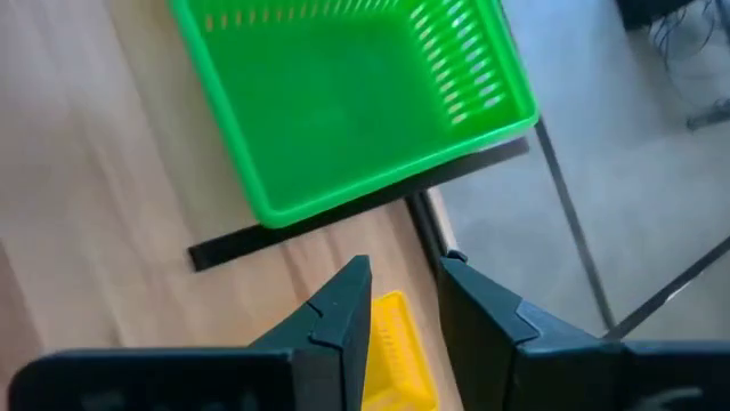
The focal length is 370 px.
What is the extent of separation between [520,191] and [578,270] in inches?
19.33

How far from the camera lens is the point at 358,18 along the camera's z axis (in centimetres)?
23.2

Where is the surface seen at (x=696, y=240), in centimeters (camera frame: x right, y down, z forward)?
(194.6, 20.6, 220.0)

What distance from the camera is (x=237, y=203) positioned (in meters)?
0.330

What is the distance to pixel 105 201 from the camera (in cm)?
28.8

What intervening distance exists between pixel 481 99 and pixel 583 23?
90.41 inches

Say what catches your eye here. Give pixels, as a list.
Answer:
- green basket (355, 104)

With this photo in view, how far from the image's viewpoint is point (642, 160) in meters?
2.075

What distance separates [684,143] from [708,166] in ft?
0.898

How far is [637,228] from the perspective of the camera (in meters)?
1.970

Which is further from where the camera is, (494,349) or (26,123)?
(26,123)

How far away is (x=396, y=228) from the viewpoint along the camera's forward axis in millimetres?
392

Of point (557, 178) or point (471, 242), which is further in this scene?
point (557, 178)

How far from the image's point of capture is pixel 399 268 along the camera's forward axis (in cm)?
38.7

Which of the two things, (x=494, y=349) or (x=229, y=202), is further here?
(x=229, y=202)

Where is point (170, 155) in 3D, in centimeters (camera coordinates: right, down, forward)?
(-17.1, -4.3, 31.2)

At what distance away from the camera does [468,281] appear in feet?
0.282

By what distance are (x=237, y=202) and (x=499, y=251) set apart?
1387 mm
